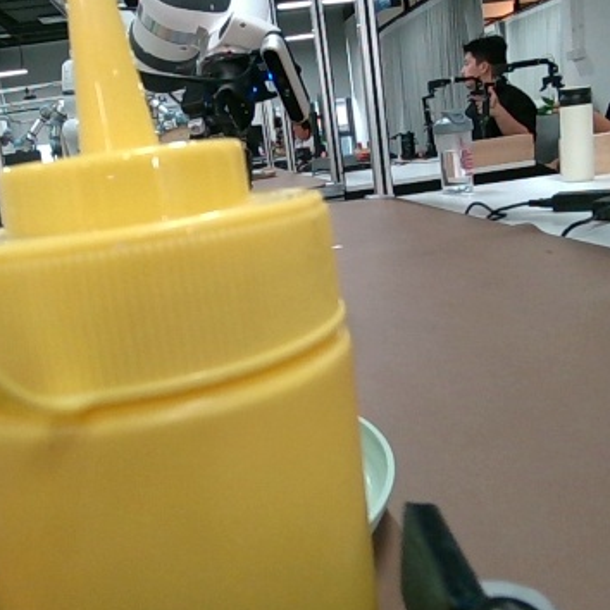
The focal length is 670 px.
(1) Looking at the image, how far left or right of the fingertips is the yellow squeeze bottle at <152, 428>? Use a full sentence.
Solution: The side offset from the fingertips to the yellow squeeze bottle at <152, 428> works out to 0.005 meters left.
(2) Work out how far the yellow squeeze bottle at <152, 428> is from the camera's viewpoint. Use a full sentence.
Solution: The camera is separated from the yellow squeeze bottle at <152, 428> by 0.092 meters.
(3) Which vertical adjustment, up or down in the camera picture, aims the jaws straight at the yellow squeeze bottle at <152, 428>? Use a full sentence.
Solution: To point straight at the yellow squeeze bottle at <152, 428>, the robot's hand shifts in its camera picture up.
